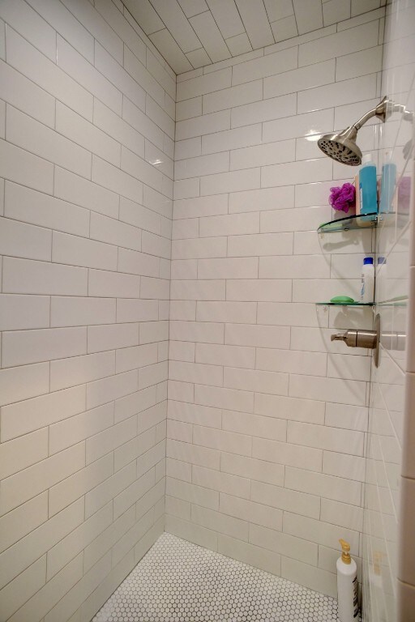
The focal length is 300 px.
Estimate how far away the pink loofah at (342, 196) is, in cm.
118.9
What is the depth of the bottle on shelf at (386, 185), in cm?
68.1
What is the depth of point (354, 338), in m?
0.981
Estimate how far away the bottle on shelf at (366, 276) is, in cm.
113.4
